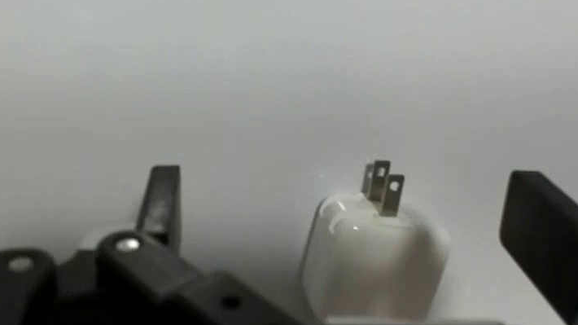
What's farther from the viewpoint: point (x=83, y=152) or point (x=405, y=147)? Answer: point (x=405, y=147)
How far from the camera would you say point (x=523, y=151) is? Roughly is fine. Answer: 26 cm
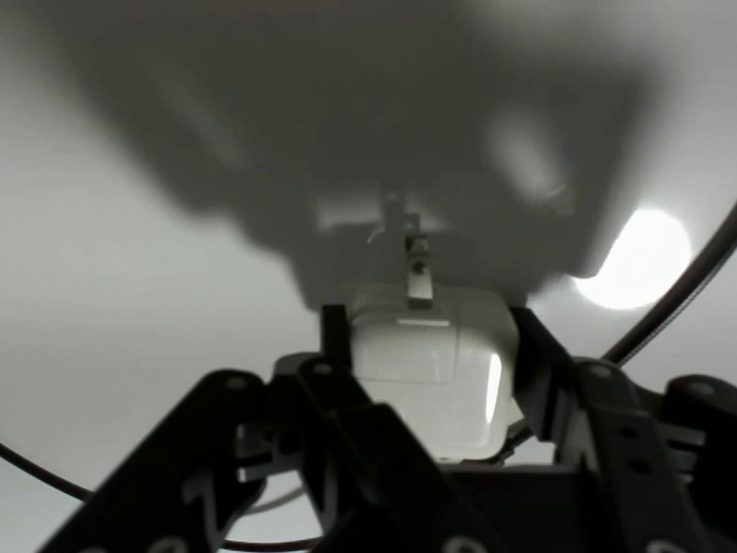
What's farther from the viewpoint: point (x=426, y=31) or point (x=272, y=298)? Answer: point (x=272, y=298)
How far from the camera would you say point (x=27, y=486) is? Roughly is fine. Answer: 26 cm
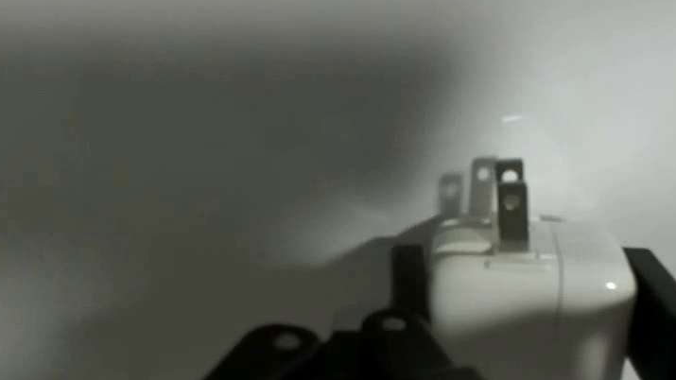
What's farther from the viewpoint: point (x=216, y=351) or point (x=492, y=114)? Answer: point (x=216, y=351)
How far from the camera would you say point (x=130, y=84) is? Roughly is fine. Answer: 15 cm
